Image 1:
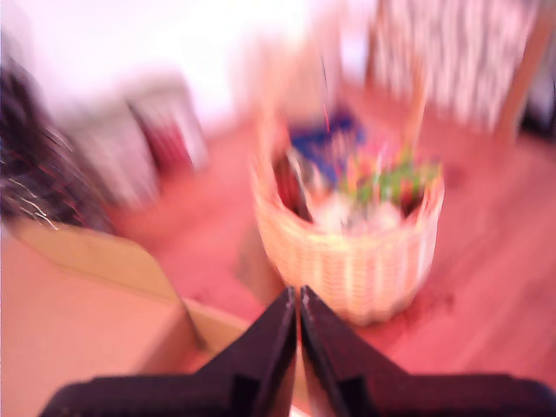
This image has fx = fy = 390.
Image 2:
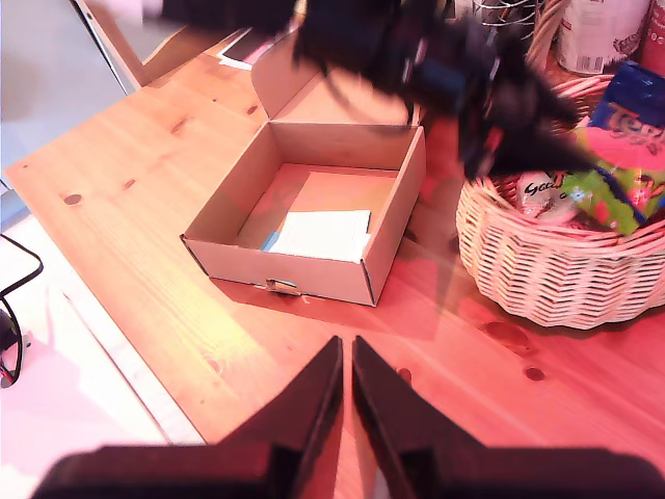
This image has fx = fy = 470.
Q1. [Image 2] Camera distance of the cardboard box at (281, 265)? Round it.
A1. approximately 17 in

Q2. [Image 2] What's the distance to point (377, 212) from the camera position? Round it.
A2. approximately 21 in

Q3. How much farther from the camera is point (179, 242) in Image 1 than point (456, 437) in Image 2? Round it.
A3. 19 in

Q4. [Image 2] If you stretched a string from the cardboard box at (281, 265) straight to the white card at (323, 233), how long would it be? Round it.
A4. approximately 4 in

